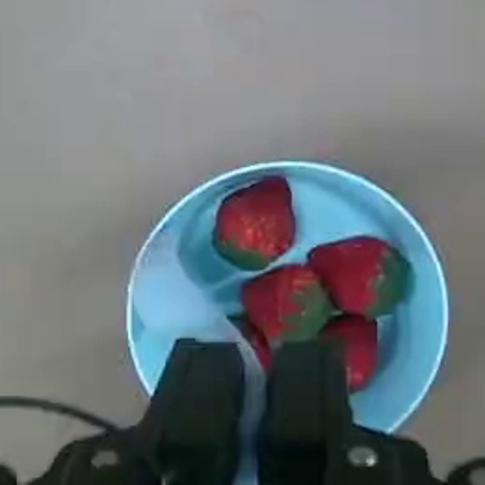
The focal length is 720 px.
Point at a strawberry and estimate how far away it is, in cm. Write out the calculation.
Location: (255, 218)
Edge pixels: (216, 223), (294, 223)
Size in the image = 294 - 216 = 78 px
Physical size ≈ 3.1 cm
Depth = focal length * physical size / size in the image = 720 * 3.1 / 78 = 28.6 cm
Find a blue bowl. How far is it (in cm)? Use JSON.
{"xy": [339, 203], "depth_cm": 29.7}
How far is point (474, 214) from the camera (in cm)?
31.6
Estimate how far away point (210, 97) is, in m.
0.30
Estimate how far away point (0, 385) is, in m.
0.31
